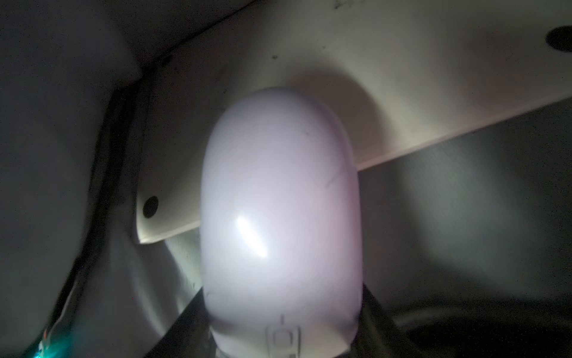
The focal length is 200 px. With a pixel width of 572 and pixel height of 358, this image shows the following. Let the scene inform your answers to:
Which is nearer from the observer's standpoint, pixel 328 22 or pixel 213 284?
pixel 213 284

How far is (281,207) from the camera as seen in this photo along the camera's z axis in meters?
0.064

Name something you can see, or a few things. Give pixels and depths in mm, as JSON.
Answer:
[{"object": "pale lilac mouse", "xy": [279, 217], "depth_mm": 64}, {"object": "white panel", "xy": [309, 55], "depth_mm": 106}]

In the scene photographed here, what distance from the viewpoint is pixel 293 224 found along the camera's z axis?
0.209ft

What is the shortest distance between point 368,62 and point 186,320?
0.122 metres

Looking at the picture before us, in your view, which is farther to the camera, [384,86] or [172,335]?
[384,86]

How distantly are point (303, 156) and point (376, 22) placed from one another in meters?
0.079

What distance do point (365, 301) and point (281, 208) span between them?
4.8cm

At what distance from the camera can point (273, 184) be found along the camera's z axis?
0.214 feet

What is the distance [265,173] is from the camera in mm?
66

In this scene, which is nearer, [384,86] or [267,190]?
[267,190]

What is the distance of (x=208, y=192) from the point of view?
0.238ft

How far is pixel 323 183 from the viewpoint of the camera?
6.8 cm

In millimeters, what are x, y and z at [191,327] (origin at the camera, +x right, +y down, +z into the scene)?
(-31, 47, 67)

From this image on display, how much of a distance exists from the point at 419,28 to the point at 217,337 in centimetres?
14.3

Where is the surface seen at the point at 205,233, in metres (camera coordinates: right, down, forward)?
(-0.028, 0.019, 0.073)

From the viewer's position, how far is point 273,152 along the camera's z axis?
6.8 centimetres

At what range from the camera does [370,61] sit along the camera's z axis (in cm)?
9.2
